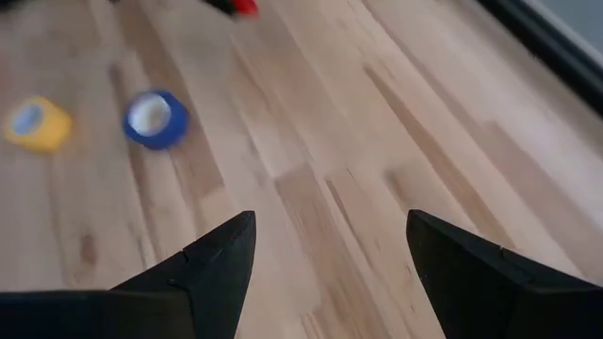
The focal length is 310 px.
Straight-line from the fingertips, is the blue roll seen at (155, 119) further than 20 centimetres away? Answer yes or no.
Yes.

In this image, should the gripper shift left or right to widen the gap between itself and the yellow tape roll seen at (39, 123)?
right

